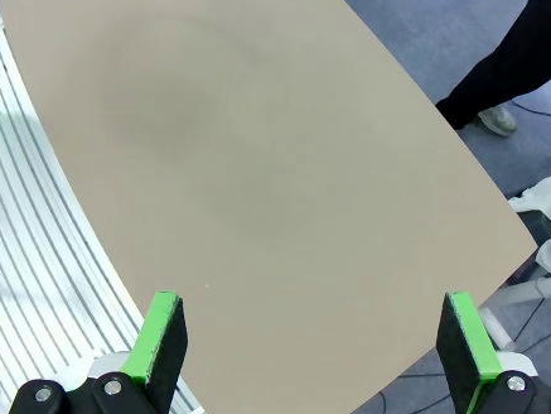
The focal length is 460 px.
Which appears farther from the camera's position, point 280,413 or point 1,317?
point 1,317

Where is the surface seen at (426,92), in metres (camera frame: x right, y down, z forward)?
(0.635, -0.477, 1.805)

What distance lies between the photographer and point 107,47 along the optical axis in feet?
2.457

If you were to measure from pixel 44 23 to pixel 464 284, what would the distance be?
0.892 m

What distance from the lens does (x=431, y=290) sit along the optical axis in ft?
2.217

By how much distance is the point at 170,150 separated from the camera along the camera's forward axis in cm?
70.6

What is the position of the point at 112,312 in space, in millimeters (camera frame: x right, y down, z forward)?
(-289, 188, 765)

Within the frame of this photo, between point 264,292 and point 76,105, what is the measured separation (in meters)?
0.441

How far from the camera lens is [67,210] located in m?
0.805

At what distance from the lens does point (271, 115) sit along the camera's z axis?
735 millimetres

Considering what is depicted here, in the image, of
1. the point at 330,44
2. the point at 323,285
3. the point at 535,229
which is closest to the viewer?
the point at 323,285

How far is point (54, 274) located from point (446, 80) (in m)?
1.707

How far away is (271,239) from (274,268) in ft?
0.144

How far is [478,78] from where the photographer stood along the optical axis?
1322mm

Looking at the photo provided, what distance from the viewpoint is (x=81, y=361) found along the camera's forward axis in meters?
0.726

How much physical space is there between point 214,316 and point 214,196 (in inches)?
7.08

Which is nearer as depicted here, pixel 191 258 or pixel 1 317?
pixel 191 258

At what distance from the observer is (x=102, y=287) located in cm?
77.6

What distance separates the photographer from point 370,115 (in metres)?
0.750

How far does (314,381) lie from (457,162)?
0.432 meters

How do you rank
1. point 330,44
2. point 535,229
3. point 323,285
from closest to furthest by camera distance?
point 323,285
point 330,44
point 535,229

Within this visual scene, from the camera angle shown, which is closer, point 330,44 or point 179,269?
point 179,269

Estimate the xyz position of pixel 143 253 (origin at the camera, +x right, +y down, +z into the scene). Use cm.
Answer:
(-19.7, 6.9, 66.0)
